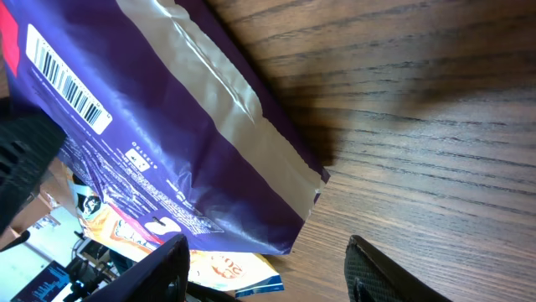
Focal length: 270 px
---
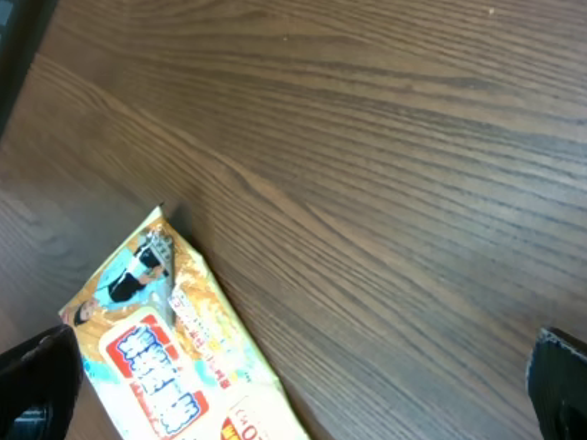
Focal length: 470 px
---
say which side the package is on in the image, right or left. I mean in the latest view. left
